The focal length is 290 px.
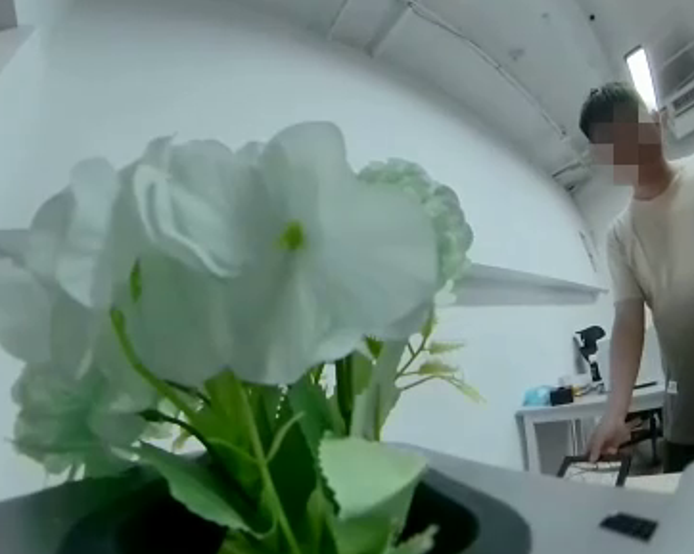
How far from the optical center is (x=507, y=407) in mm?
1341

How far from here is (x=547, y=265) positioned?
2.002 m

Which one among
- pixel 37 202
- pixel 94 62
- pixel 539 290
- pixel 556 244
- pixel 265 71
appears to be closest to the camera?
pixel 37 202

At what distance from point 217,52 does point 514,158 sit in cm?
272.9

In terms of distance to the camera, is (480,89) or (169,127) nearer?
(169,127)

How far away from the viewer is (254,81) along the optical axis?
3.298 ft

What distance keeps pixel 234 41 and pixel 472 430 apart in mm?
2017

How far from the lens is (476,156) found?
1.978 meters

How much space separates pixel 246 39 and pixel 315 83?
399 mm

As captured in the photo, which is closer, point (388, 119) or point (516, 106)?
point (388, 119)

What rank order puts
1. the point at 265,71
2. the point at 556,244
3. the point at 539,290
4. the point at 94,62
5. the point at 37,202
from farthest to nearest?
the point at 556,244 → the point at 539,290 → the point at 265,71 → the point at 94,62 → the point at 37,202

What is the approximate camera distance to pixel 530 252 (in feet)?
6.146

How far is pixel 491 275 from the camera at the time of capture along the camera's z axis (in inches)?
60.86

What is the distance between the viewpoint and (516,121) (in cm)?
267.7

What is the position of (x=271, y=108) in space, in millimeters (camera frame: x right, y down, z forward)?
(-262, -639, 988)

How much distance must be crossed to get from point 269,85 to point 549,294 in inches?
94.95

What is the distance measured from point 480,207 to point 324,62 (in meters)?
1.158

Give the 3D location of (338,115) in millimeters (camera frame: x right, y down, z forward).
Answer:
(-20, -705, 1200)

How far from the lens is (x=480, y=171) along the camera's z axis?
1.890 meters

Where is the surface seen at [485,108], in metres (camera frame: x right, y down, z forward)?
(1.325, -1.564, 2.477)

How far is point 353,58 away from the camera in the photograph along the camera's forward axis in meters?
1.604

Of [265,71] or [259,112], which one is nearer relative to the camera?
[259,112]

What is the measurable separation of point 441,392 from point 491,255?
766 millimetres
